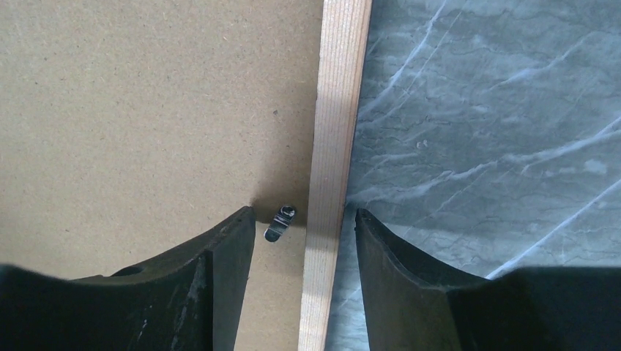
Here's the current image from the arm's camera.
- Is pixel x=161, y=227 set back farther from the camera than pixel x=570, y=62?
- Yes.
- Is pixel x=269, y=99 set back farther from the camera than pixel x=389, y=232?
- Yes.
- What depth would a depth sensor at the camera report for pixel x=531, y=111, in mm? A rough figure will do.
- The camera is 119 mm from pixel x=531, y=111.
- Next, the distance between pixel x=481, y=59 and pixel x=269, y=99. (Unit: mm) A rough figure will do.
- Somewhere around 82 mm.
